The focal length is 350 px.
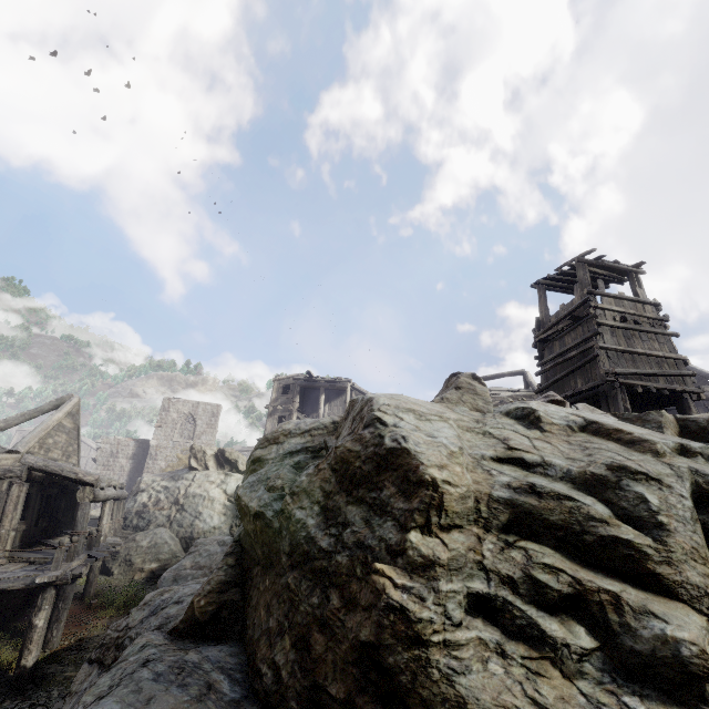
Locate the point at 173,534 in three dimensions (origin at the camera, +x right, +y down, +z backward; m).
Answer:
(-10.76, 10.70, -21.06)

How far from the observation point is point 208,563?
14.0m

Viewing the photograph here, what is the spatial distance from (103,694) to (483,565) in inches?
163

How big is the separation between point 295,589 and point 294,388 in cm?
2814

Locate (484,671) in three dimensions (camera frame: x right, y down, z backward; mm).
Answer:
(949, 2313, -2584)

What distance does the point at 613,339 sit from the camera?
520 inches

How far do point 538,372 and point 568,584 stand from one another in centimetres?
1461

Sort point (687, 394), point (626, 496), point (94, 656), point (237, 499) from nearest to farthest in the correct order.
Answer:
point (626, 496) → point (237, 499) → point (94, 656) → point (687, 394)

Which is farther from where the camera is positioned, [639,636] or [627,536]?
[627,536]

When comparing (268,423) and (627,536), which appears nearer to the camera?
(627,536)

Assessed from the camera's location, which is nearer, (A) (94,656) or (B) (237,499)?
(B) (237,499)

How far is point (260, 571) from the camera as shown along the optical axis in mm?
4598

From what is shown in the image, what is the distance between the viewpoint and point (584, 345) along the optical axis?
1370 cm

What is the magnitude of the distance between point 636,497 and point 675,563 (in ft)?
1.74

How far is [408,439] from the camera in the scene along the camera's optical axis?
11.4ft

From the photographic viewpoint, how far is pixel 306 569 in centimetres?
371

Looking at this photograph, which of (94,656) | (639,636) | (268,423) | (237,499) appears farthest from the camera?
(268,423)

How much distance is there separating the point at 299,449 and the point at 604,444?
416 centimetres

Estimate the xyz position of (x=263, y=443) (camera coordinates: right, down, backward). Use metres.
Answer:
(-1.70, 1.66, -6.61)

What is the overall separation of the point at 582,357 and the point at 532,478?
1239 centimetres

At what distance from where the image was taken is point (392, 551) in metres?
3.05

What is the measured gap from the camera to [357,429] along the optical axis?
452 cm

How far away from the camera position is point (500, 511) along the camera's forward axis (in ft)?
11.1
